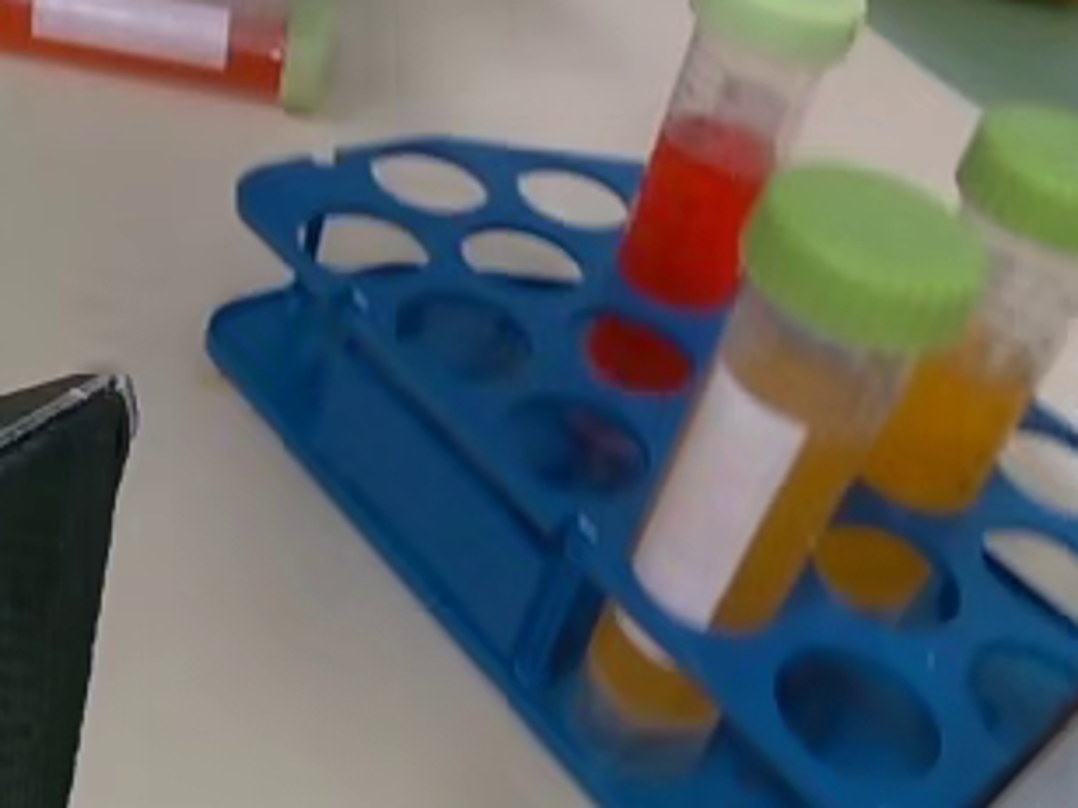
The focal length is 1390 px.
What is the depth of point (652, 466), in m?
0.268
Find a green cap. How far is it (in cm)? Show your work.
Pixel: (852, 250)
Endpoints: (761, 208), (967, 312)
Apparent span = sqrt((967 - 761)^2 + (312 - 208)^2) = 231 px
Actual span ≈ 3.4 cm
Distance = focal length * actual span / apparent span = 1390 * 3.4 / 231 = 20.5 cm
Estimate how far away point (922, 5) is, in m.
0.688
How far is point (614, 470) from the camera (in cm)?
26.9
